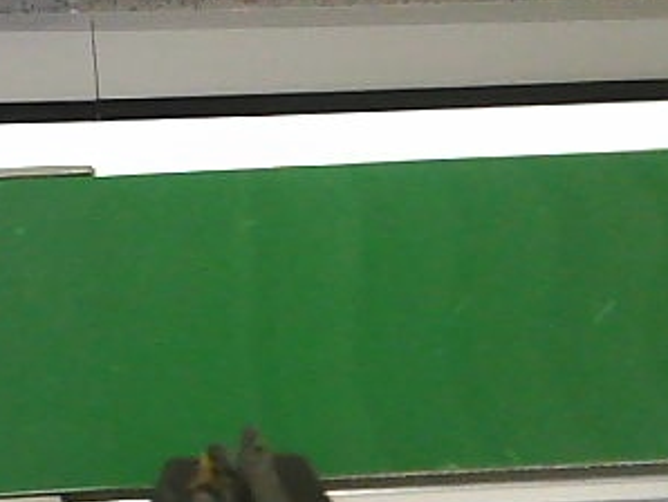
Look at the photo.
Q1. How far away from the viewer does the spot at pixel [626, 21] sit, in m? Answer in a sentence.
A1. The spot at pixel [626, 21] is at a depth of 0.574 m.

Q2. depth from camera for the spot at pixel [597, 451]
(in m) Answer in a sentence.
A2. The distance between the lens and the spot at pixel [597, 451] is 0.259 m.

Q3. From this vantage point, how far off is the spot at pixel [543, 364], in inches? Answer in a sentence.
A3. The spot at pixel [543, 364] appears at a camera distance of 11.2 in.

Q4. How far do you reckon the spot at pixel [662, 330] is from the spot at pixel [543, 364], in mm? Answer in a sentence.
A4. The actual distance between the spot at pixel [662, 330] and the spot at pixel [543, 364] is close to 37 mm.

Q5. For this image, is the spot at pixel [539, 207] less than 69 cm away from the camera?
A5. Yep.

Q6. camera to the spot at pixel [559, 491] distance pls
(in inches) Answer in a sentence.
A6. The distance between the lens and the spot at pixel [559, 491] is 10.0 in.

